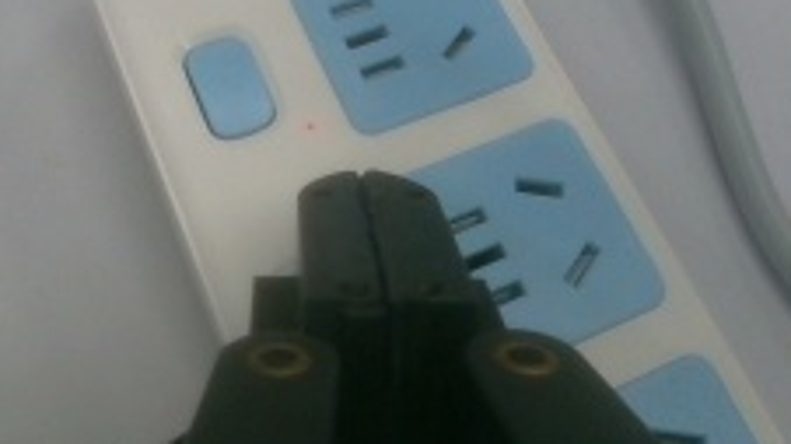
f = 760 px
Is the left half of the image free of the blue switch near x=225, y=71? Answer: No
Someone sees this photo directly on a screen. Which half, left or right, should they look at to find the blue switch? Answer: Left
